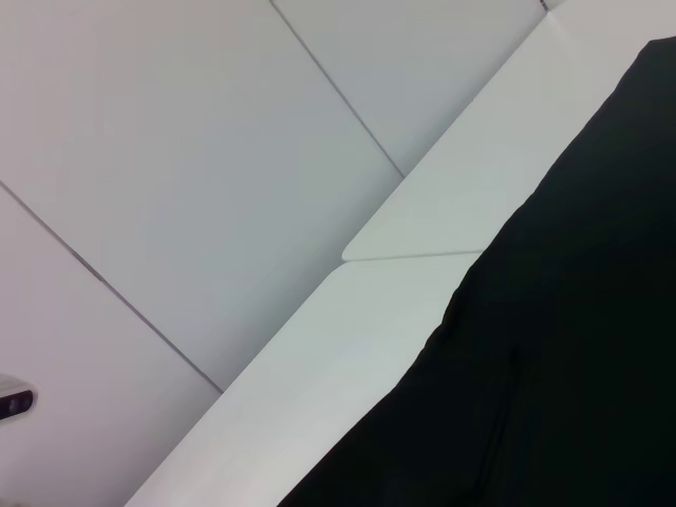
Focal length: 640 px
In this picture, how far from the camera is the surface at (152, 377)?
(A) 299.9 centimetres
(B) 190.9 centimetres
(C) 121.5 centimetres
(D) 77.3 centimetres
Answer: D
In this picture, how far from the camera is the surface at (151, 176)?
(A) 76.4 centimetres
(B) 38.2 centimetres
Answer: A
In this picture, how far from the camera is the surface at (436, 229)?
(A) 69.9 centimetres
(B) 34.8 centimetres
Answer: A
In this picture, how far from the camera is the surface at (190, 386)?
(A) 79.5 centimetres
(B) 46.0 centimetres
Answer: A
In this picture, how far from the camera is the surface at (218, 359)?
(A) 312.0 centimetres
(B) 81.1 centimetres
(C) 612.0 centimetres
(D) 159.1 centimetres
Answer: B
